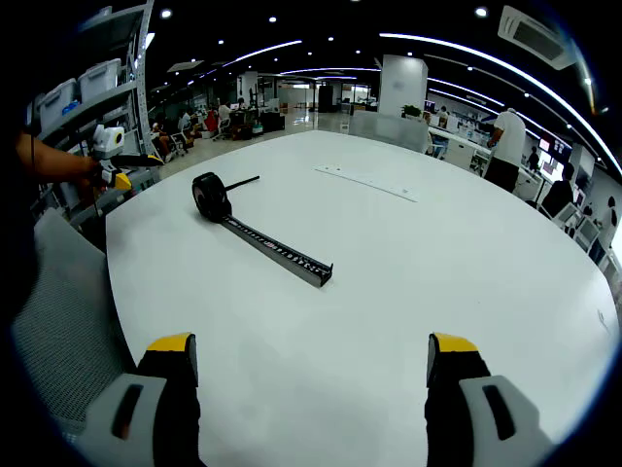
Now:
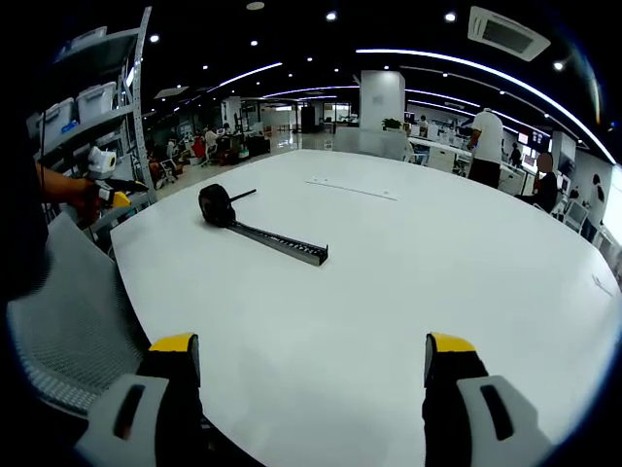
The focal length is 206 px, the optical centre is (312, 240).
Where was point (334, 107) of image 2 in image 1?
[353, 88]
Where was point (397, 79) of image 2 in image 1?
[419, 66]
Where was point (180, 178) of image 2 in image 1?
[190, 152]
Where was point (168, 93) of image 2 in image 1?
[182, 67]
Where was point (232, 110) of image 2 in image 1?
[248, 85]
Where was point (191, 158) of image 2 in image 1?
[203, 131]
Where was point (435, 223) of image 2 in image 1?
[454, 236]
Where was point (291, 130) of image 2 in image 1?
[307, 108]
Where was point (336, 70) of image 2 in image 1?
[358, 52]
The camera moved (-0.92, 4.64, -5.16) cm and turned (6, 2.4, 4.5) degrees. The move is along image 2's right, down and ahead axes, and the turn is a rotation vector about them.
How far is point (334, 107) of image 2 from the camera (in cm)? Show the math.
In image 1: (353, 88)
Lens distortion: too large to triangulate
Depth ≈ 518.7 cm
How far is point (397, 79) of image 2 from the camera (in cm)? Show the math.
In image 1: (419, 66)
Lens distortion: too large to triangulate
Depth ≈ 371.3 cm
